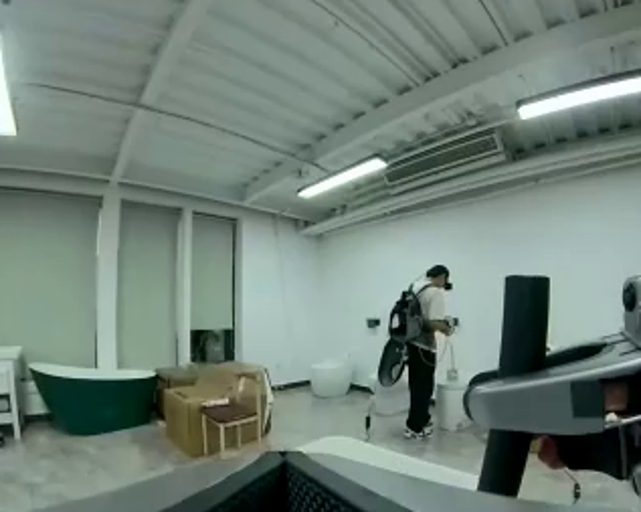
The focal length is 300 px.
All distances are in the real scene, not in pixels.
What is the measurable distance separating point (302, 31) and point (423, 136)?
69.74 inches

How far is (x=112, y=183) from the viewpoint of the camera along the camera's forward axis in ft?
10.505

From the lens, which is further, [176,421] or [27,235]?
[27,235]

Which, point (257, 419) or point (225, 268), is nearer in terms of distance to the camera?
point (257, 419)

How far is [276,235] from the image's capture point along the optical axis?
4.790 meters

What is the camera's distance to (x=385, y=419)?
10.241ft

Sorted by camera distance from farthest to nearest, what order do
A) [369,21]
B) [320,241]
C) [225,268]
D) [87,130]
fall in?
1. [320,241]
2. [225,268]
3. [87,130]
4. [369,21]

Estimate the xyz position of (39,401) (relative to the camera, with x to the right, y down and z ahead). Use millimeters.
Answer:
(-2929, 1457, 2169)

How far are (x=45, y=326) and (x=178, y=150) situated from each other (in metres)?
2.465

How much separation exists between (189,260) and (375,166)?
252.0cm

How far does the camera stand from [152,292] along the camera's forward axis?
3440mm

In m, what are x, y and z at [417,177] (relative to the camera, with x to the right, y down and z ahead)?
(1.084, -0.889, 3.394)

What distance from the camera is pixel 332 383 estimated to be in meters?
4.038

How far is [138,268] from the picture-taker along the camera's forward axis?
132.37 inches

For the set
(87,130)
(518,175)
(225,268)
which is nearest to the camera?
(87,130)

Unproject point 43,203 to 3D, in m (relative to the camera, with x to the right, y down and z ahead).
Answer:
(-3.099, -0.713, 2.671)

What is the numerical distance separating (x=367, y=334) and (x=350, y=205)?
1946mm

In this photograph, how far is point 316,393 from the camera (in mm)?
4080

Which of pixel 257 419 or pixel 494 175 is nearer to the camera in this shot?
pixel 257 419

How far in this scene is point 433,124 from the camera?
9.586ft

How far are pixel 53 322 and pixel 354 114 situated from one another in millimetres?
3813

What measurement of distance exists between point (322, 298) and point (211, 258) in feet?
6.575

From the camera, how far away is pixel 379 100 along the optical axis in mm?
2596
